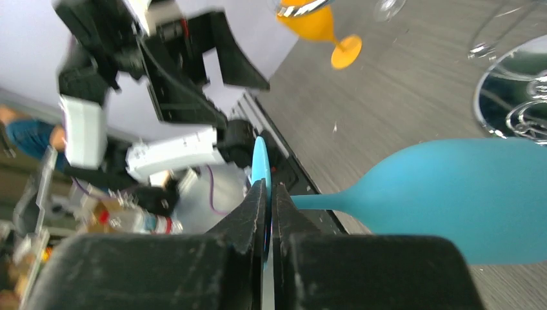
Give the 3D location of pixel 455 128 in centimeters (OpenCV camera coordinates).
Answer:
(24.2, -3.6, 37.2)

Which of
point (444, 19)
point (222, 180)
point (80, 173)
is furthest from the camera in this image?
point (222, 180)

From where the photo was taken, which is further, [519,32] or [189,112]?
[519,32]

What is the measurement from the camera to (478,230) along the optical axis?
5.58 inches

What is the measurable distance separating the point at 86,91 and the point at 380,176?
1.323ft

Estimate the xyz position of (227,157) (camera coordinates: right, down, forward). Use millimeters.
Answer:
(-94, 4, 553)

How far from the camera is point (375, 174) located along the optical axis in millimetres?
165

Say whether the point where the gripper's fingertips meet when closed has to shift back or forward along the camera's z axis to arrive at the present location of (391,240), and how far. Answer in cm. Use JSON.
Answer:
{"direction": "back", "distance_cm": 11.5}

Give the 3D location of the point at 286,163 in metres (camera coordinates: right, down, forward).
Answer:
(0.025, 0.017, 0.597)

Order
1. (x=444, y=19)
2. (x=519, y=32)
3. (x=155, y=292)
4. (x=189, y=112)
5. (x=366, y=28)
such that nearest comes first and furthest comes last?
1. (x=155, y=292)
2. (x=189, y=112)
3. (x=519, y=32)
4. (x=444, y=19)
5. (x=366, y=28)

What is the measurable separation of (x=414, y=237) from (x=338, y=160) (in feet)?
1.57

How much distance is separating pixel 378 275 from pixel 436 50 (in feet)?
1.63

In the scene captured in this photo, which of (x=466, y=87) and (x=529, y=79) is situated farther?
(x=466, y=87)

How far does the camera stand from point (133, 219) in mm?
799

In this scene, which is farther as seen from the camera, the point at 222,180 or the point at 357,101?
the point at 222,180

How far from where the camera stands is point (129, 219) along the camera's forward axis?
31.39 inches

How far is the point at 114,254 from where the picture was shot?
0.03 metres

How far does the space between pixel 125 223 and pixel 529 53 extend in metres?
0.92

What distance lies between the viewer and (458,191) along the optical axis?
5.59 inches

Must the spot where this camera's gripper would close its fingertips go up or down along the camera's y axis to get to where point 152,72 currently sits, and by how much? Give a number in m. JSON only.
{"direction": "up", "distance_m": 0.105}

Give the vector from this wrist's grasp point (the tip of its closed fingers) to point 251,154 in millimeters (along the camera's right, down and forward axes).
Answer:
(-44, -21, 399)

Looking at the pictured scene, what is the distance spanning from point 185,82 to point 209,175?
1.867 feet

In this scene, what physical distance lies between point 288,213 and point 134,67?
1.134ft

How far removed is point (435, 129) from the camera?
1.281 ft

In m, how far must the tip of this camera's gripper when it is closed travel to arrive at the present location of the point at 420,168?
0.08

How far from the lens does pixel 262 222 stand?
0.09 m

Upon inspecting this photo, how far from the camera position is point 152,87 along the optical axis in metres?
0.30
